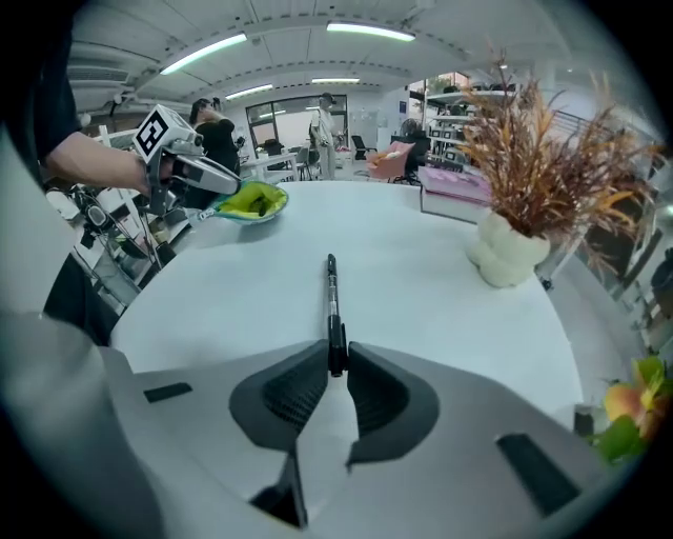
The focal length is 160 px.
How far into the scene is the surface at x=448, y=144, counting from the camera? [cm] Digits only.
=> 214.9
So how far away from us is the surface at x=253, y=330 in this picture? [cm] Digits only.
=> 14.9
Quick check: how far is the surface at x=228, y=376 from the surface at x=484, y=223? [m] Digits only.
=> 0.357
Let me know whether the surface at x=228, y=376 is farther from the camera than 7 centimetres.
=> yes
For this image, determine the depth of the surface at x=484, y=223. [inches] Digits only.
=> 7.0
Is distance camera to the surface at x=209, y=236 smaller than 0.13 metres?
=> no
